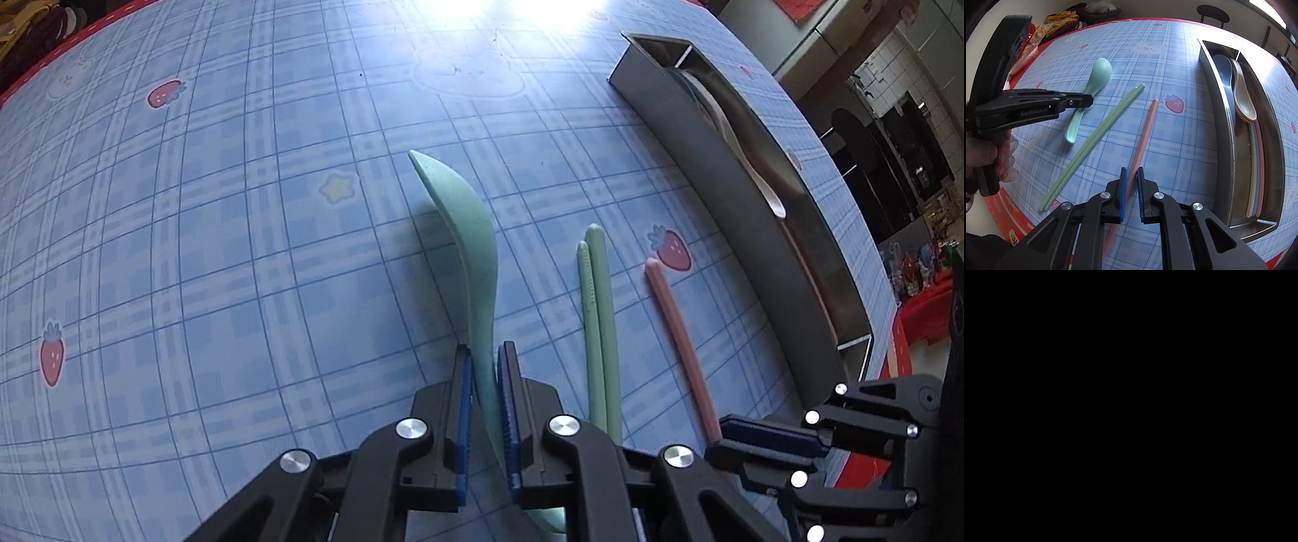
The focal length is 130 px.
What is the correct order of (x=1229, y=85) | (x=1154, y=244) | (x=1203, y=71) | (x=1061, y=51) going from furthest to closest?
(x=1061, y=51) → (x=1203, y=71) → (x=1229, y=85) → (x=1154, y=244)

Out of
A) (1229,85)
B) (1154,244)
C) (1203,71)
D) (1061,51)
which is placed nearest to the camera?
(1154,244)

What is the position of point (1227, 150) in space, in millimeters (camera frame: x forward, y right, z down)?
(92, 88, 11)

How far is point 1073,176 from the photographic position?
0.143m

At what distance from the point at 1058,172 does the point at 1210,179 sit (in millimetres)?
188

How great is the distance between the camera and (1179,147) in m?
0.133

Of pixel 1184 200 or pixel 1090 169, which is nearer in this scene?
pixel 1184 200

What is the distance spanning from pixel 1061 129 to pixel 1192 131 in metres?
0.182

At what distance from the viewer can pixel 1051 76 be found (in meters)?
0.246

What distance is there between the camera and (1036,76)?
0.277m

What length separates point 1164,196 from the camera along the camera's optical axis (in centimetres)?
7.2

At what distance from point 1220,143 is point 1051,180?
0.217 m

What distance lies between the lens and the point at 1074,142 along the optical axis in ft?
0.524

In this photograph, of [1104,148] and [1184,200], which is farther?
[1104,148]

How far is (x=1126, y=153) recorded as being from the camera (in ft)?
0.465

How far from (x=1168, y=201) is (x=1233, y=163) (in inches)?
2.53

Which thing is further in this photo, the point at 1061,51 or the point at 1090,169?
the point at 1061,51

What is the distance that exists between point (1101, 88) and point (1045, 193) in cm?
17.9

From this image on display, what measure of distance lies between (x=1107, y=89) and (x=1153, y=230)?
194 millimetres

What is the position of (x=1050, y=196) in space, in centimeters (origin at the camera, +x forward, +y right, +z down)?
(13.3, -10.8, 7.8)

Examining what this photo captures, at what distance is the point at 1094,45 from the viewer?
25.9 centimetres

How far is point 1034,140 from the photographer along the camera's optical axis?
0.179 metres

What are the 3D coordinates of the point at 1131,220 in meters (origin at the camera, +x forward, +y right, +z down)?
(0.114, 0.001, 0.085)
